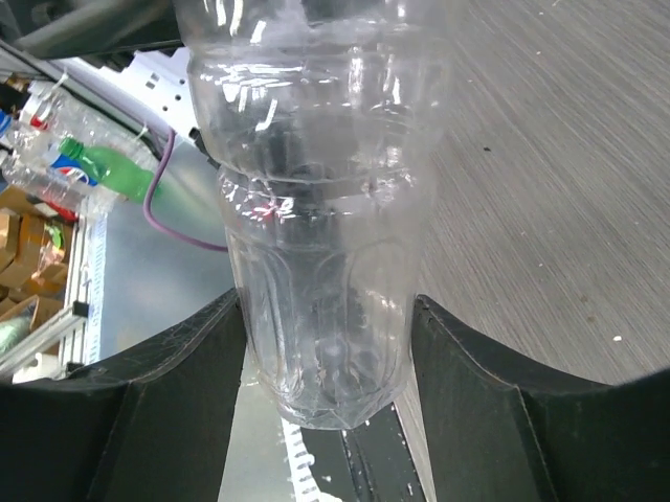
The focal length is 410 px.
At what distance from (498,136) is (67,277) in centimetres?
83.3

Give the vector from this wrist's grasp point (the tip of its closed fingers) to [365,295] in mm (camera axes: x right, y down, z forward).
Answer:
(12, -4, -21)

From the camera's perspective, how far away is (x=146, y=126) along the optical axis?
76.6 cm

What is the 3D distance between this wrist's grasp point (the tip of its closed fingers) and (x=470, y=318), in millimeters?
257

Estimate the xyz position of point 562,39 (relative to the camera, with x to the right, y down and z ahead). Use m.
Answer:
(0.236, -0.221, 0.422)

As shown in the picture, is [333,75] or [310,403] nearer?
[333,75]

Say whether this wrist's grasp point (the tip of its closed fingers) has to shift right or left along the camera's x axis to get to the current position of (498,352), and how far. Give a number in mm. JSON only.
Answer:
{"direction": "right", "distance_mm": 38}

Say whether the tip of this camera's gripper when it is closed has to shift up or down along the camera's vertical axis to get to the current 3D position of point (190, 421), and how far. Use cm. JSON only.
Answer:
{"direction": "down", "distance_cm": 2.0}

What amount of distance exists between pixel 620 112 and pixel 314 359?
15.19 inches

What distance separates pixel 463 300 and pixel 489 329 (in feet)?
0.117

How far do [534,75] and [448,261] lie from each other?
21.8 centimetres

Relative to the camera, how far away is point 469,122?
1.466ft

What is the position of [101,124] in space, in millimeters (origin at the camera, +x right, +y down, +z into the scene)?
(-410, -219, 707)

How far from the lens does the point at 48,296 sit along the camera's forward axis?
2430 millimetres

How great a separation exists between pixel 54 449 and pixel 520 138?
440mm

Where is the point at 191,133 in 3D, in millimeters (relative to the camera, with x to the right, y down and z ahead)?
(-155, -125, 434)

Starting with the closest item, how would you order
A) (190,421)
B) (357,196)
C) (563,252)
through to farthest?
1. (190,421)
2. (357,196)
3. (563,252)

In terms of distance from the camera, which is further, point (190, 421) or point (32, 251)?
point (32, 251)

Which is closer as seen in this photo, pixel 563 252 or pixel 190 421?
pixel 190 421

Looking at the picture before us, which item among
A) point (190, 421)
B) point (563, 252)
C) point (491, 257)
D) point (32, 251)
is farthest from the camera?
point (32, 251)

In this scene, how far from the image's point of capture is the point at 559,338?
12.85 inches

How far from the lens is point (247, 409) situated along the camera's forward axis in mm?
464

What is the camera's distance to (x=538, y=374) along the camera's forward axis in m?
0.075

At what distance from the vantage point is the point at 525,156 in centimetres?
39.8

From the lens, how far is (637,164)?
1.121 ft

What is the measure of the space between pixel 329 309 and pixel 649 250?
1.022 ft

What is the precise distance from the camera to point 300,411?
0.458 feet
